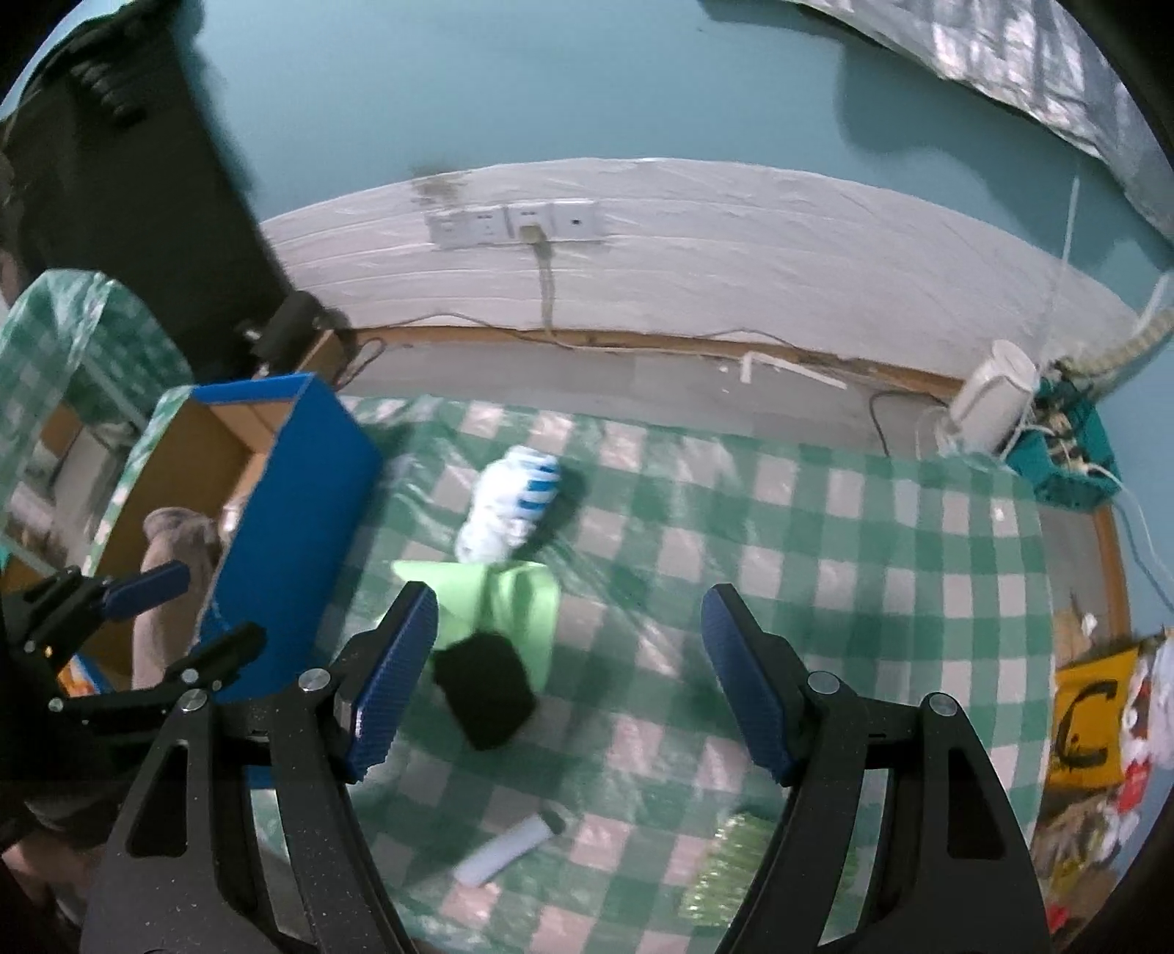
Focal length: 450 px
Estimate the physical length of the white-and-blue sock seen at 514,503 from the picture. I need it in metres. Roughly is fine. I'd guess 0.08 m.
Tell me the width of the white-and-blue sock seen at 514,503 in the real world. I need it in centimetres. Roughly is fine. 5 cm, roughly.
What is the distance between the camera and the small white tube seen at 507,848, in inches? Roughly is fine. The camera is 8 in from the small white tube seen at 507,848.
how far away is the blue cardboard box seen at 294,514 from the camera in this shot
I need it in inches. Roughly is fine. 11 in from the camera.
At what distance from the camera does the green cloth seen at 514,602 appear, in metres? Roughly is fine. Around 0.28 m.
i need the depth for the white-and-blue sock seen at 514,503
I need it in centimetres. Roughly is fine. Close to 29 cm.
